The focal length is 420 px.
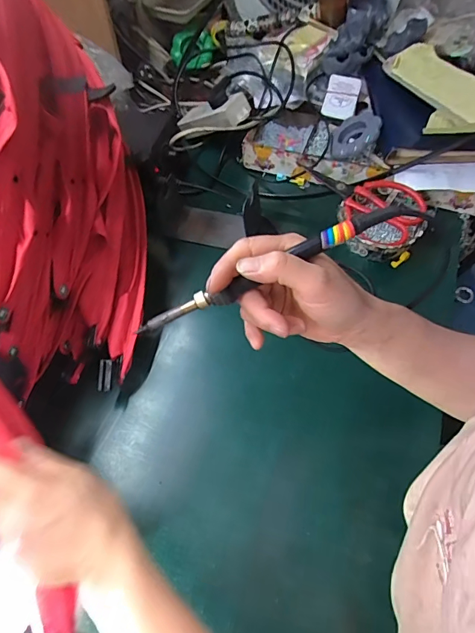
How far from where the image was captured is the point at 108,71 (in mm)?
708

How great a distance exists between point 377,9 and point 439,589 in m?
0.86

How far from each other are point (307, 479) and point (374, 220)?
0.28 m

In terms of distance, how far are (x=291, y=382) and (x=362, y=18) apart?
648mm

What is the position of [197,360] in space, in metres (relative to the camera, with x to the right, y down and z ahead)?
(-0.049, 0.054, 0.521)

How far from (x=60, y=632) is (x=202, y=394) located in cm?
24.7

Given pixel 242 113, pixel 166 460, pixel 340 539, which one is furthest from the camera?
pixel 242 113

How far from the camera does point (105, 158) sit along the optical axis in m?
0.48

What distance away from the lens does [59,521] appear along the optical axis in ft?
1.06

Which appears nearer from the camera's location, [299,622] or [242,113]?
[299,622]

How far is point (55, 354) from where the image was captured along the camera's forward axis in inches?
19.56

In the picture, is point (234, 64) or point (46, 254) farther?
point (234, 64)

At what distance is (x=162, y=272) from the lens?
0.75m

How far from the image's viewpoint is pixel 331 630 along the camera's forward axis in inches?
15.20

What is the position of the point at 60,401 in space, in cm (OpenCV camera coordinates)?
(-20.6, 9.9, 49.2)

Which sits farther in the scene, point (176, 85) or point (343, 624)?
point (176, 85)

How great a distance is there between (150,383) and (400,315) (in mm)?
306

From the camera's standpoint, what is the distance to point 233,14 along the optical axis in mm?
873

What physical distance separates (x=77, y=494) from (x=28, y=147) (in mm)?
310

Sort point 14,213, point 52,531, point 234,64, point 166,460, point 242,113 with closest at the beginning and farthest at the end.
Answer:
point 52,531 → point 14,213 → point 166,460 → point 242,113 → point 234,64

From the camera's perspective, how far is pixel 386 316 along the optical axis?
1.105 feet

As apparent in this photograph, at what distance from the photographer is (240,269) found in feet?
0.96

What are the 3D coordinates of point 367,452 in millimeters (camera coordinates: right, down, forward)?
(144, 150, 467)
